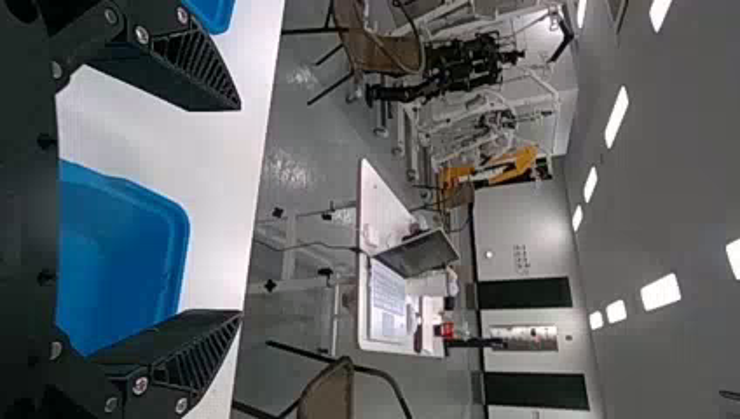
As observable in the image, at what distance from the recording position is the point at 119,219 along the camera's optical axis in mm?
331

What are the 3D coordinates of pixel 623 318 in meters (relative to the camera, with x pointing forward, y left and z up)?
(5.906, -3.896, -1.745)

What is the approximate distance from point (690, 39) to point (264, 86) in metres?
3.936

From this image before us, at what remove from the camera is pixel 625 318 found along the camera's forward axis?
577.0 cm

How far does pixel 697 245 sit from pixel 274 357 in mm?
3809

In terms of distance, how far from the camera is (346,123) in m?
3.033

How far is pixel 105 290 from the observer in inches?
13.44

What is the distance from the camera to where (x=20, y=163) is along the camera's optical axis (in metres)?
0.081

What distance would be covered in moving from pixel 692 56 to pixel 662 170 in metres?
1.257

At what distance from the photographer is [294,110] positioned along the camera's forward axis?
230.6 centimetres

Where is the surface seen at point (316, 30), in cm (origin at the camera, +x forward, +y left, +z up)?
(186.7, 29.3, 87.7)

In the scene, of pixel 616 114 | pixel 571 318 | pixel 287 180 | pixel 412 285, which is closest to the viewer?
pixel 412 285

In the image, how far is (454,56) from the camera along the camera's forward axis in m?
3.073

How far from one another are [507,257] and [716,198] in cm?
619.5

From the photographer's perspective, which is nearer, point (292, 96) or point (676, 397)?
point (292, 96)

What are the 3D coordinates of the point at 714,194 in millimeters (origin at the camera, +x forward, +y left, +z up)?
(3059, -2756, 106)

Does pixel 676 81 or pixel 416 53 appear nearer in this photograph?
pixel 416 53

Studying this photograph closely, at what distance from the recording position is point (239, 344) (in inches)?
63.52

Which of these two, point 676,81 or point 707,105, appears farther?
point 676,81

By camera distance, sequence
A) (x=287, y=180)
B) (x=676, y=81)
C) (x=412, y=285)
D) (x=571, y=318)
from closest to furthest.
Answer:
(x=412, y=285)
(x=287, y=180)
(x=676, y=81)
(x=571, y=318)

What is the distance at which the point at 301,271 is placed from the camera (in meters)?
2.125

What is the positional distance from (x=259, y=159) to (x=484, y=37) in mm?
2859

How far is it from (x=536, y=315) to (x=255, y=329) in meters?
8.491
